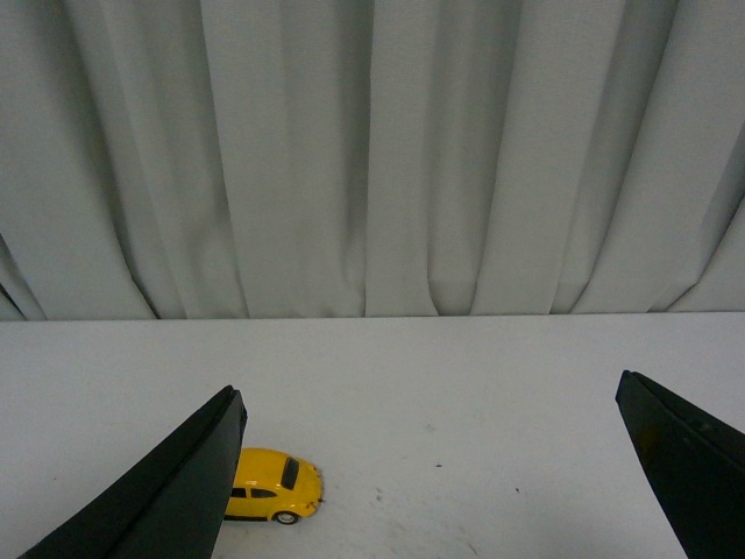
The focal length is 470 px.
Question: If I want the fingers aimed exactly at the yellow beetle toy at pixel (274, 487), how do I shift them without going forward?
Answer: Translate 8.0 centimeters left and 22.7 centimeters down.

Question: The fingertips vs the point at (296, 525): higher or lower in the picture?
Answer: The fingertips are higher in the picture.

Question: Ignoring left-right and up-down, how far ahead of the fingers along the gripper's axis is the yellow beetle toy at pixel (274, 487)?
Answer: 14.1 centimeters forward.

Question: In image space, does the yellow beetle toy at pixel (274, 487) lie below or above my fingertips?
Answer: In the image, the yellow beetle toy at pixel (274, 487) is below the fingertips.

